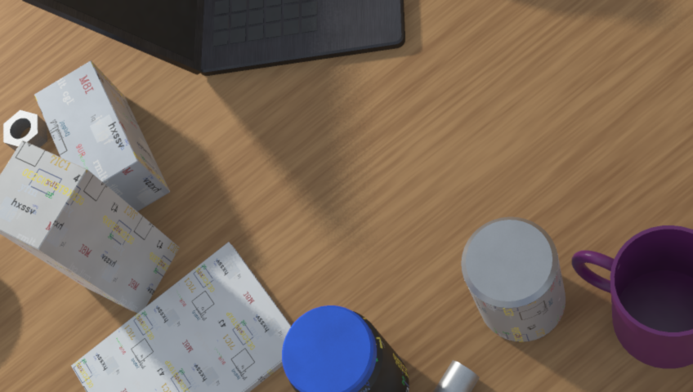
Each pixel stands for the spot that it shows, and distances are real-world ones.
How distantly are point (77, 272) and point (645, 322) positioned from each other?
47.4 centimetres

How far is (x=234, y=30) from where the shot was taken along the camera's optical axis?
1048 mm

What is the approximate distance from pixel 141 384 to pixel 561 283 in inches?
15.31

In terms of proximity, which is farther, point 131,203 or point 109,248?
point 131,203

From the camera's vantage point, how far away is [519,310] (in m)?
0.776

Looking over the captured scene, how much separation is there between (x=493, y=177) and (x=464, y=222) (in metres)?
0.050

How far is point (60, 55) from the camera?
111.0cm

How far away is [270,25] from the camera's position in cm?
103.9

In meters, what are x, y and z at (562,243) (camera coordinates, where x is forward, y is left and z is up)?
(0.888, -0.189, -0.042)

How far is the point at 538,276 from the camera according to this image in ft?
2.522

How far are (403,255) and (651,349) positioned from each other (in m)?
0.239

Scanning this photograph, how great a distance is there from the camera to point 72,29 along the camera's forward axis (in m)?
1.120

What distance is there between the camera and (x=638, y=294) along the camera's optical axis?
0.851 m

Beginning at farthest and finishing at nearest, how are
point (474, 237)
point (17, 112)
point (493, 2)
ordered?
point (17, 112), point (493, 2), point (474, 237)

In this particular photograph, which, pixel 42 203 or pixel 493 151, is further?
pixel 493 151

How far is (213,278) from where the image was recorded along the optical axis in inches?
37.37

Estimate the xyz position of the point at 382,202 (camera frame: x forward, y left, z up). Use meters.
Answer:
(0.947, -0.033, -0.006)
